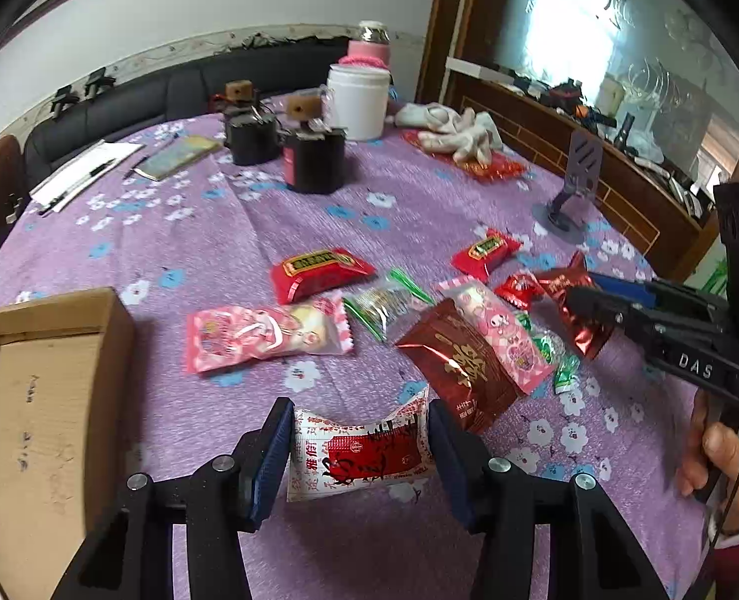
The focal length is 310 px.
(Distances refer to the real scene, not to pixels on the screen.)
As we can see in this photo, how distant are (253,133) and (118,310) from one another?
0.24 meters

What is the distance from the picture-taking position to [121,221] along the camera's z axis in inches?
9.01

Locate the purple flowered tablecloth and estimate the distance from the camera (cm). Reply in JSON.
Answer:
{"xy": [215, 240], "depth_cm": 21.7}

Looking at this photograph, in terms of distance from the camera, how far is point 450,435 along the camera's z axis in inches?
3.54

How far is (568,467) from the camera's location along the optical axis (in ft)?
0.45

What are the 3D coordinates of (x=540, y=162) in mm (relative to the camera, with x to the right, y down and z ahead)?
(584, -480, 856)

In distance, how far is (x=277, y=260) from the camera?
0.21 m

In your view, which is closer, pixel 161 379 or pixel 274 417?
pixel 274 417

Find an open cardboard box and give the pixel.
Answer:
(41, 379)

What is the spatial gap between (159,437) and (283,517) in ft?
0.25

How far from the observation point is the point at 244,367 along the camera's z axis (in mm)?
157

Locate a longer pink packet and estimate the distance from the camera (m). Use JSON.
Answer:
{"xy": [265, 332], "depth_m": 0.155}

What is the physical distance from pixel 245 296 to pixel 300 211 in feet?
0.33

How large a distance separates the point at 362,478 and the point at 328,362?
0.253 feet

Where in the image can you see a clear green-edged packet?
(387, 302)

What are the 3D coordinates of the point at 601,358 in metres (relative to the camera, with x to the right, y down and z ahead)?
(0.193, 0.044, 0.196)

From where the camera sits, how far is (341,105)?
1.136ft

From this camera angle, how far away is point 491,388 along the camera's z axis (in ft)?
0.51

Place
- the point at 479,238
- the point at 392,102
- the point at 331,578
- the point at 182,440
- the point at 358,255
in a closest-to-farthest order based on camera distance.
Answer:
1. the point at 331,578
2. the point at 182,440
3. the point at 358,255
4. the point at 479,238
5. the point at 392,102

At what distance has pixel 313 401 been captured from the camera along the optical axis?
0.493 feet

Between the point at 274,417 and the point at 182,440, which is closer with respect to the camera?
the point at 274,417
